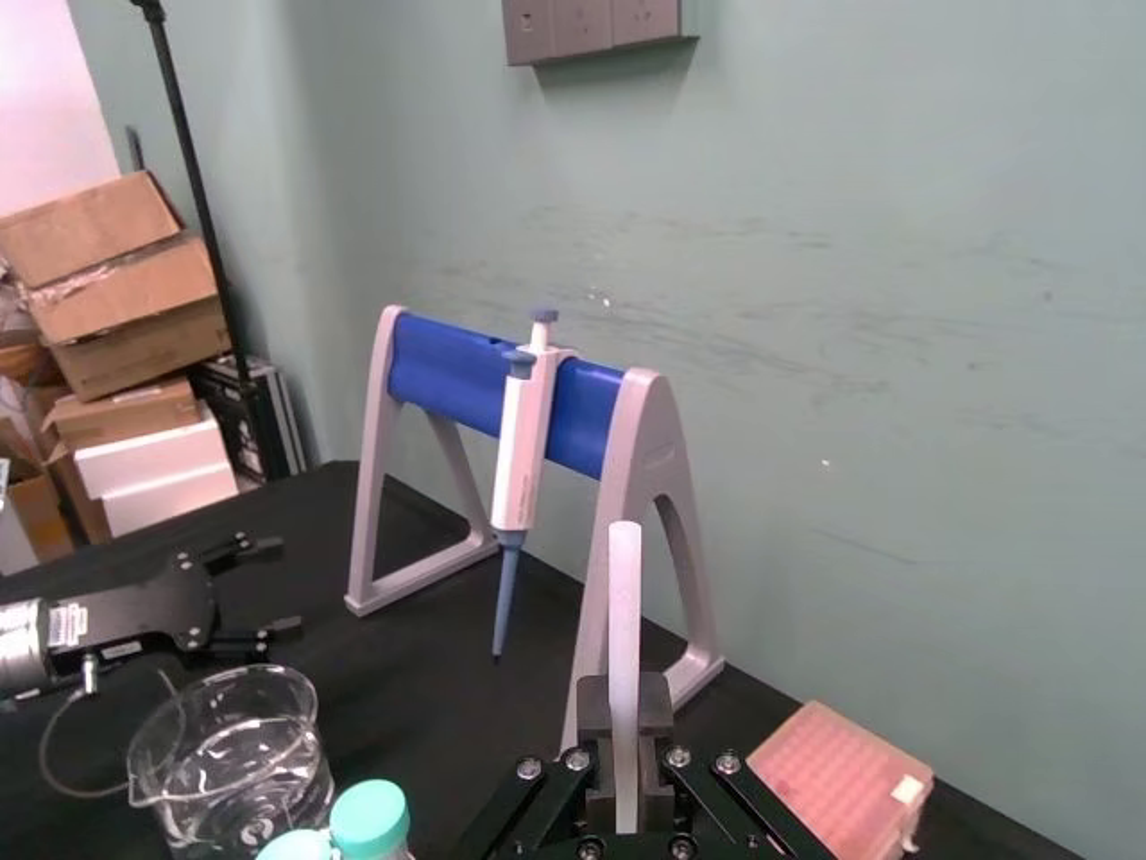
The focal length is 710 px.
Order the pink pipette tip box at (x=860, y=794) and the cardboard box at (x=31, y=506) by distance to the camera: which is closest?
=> pink pipette tip box
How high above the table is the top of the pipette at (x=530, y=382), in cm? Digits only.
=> 27.5
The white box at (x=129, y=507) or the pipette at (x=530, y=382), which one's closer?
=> pipette
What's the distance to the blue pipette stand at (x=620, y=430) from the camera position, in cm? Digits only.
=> 41.2
